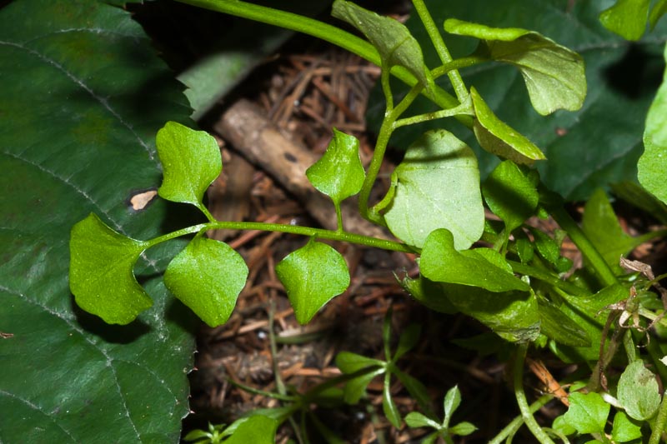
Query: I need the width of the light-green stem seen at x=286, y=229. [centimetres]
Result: 0.2 cm
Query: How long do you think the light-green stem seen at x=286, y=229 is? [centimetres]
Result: 6.0 cm
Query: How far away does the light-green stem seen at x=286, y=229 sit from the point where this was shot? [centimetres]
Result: 24.6 cm
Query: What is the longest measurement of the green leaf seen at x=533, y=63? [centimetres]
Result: 3.3 cm
